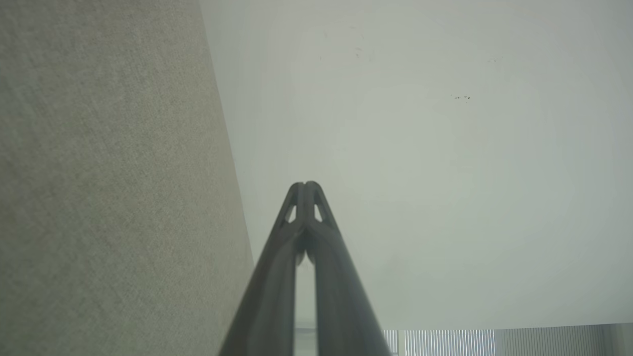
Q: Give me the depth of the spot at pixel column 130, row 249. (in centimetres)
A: 17.9 centimetres
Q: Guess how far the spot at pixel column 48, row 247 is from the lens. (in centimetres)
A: 12.1 centimetres
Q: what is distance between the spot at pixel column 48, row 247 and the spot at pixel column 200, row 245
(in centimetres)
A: 17.7 centimetres
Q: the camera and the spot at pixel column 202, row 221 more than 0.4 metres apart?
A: No
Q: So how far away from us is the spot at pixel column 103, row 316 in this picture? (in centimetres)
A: 15.7 centimetres
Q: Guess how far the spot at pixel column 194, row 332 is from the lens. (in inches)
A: 11.0 inches
